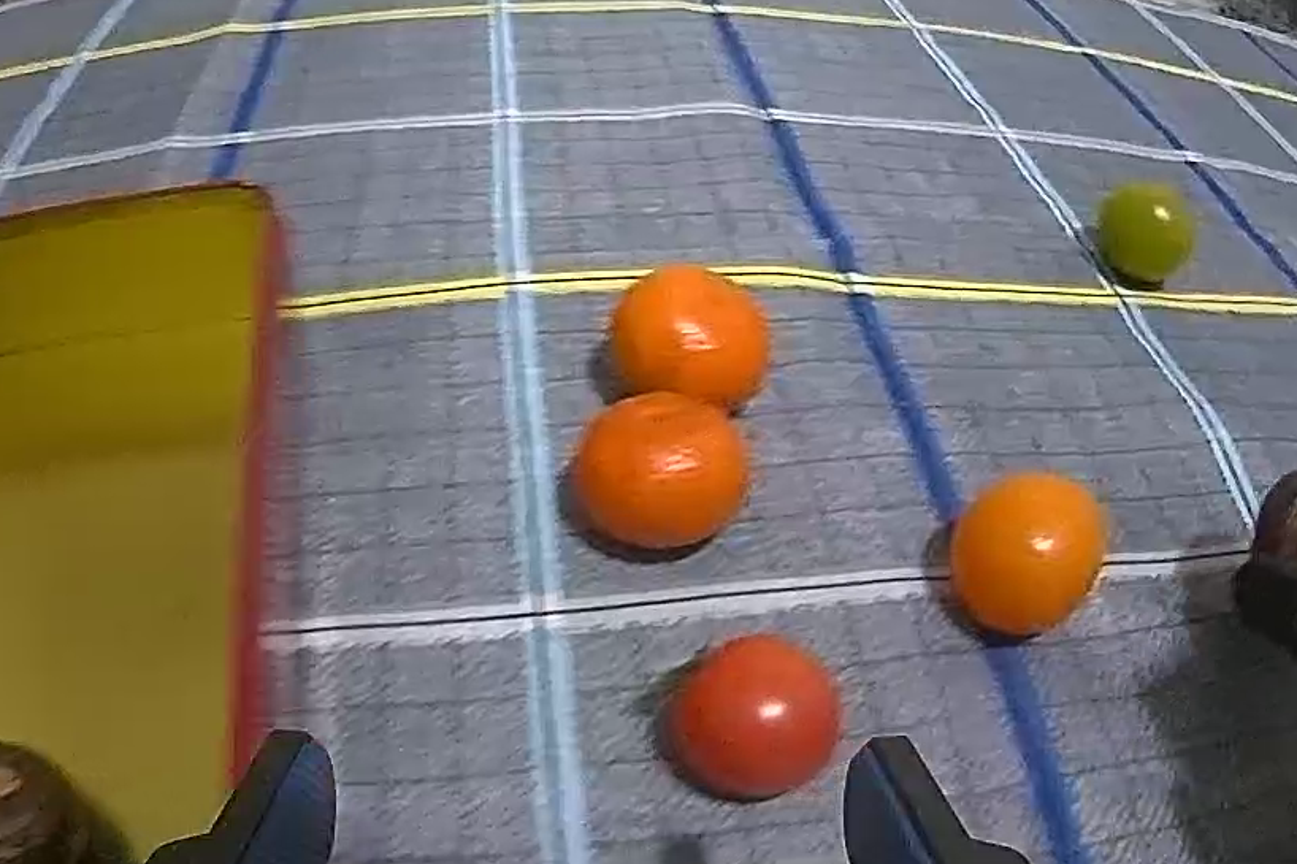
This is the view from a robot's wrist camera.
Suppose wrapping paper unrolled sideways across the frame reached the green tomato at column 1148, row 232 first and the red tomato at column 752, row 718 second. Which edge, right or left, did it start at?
Right
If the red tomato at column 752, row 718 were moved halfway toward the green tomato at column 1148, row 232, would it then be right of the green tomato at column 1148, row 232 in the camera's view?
No
